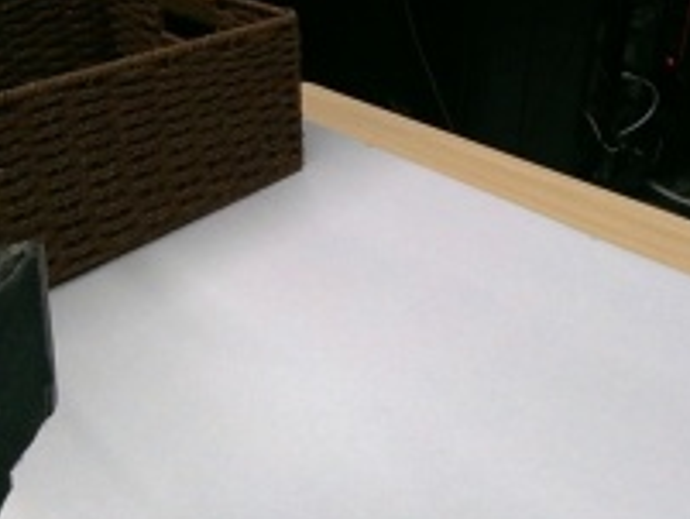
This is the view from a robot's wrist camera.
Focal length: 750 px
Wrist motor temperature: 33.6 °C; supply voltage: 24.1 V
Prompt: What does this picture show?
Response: It shows a mostly empty white surface with a wooden border and a brown woven basket in one corner of the view.

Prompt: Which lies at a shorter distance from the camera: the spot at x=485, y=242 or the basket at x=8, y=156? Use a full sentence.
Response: Between the basket at x=8, y=156 and the spot at x=485, y=242, the nearer to the camera turns out to be the basket at x=8, y=156.

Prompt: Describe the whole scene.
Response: A dark brown woven basket sits at the upper left of a white surface that has a light wooden edge along its far side. A dark object, probably part of the gripper, pokes in at the left edge of the photo. The background beyond the wooden edge is very dark, with a few thin cables visible.

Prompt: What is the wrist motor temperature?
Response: The wrist motor temperature is 33.6 °C.

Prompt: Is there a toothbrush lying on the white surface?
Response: No, there is no toothbrush on the white surface.

